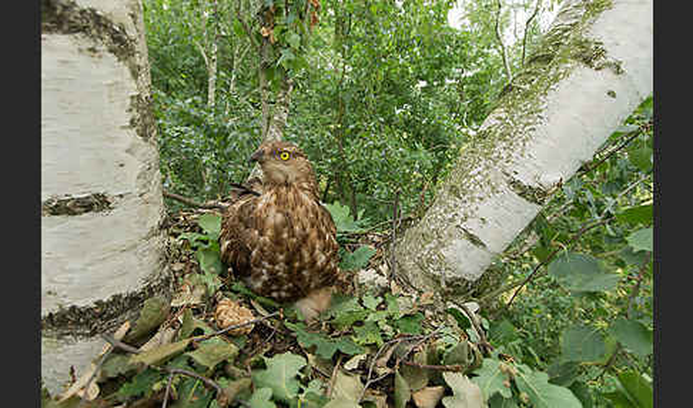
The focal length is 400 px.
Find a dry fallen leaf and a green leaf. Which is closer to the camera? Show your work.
Dry fallen leaf: pixel (91, 371), depth ~ 40.1 cm
Green leaf: pixel (324, 343), depth ~ 51.8 cm
Compare the depths: 40.1 < 51.8
Closer to the camera: dry fallen leaf
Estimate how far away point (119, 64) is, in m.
0.409
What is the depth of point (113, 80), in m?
0.405
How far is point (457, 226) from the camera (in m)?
0.589
